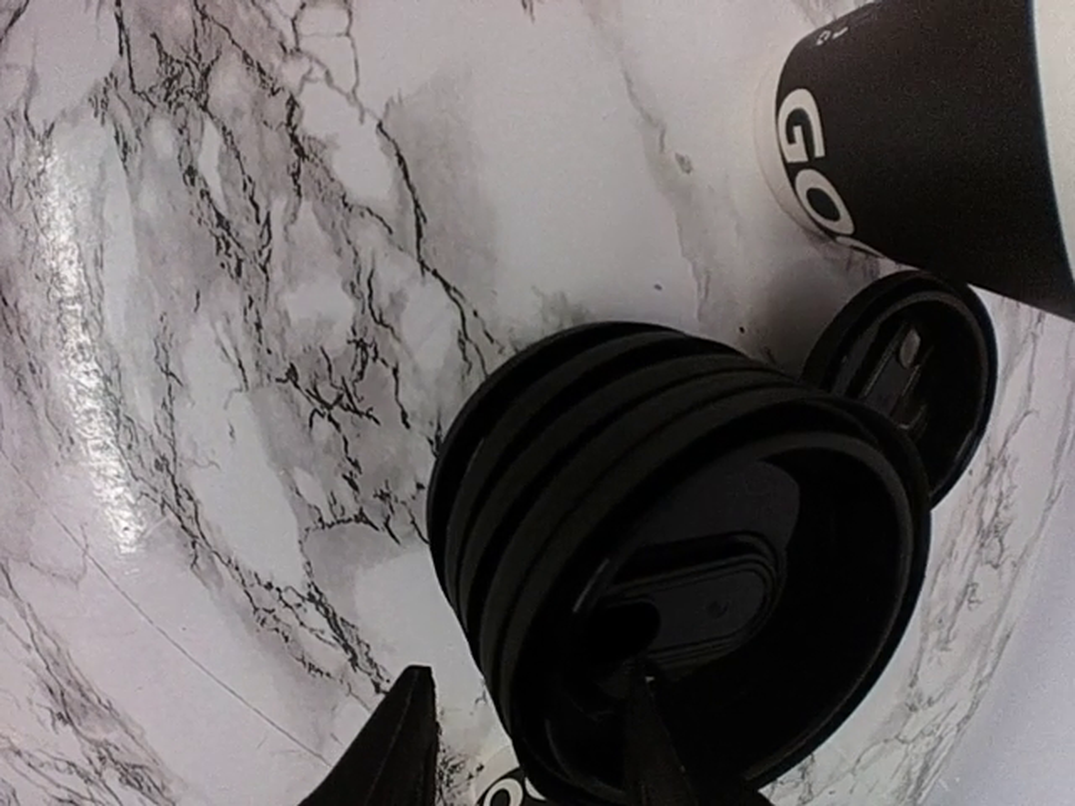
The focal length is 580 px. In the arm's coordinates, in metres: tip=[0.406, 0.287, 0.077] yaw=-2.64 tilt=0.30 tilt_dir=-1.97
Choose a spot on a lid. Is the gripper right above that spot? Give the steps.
Lid: pixel (909, 348)
Where the gripper would land: (530, 692)
Gap right in the image ≈ 0.149 m
Gap up in the image ≈ 0.045 m
Image right, in the arm's axes = (cos(yaw), sin(yaw)) = (cos(-2.64), sin(-2.64)) = (-0.877, -0.481)
Image up, in the arm's axes = (-sin(yaw), cos(yaw)) = (0.481, -0.877)
Move = gap right · image right + gap up · image up = 0.149 · (-0.877, -0.481) + 0.045 · (0.481, -0.877) = (-0.109, -0.111) m
Target = tip + move = (0.406, 0.287) + (-0.109, -0.111) = (0.297, 0.176) m
Distance to move = √((-0.109)² + (-0.111)²) = 0.156 m
Lined up (within 0.02 m)? 0.156 ≥ 0.02, so no
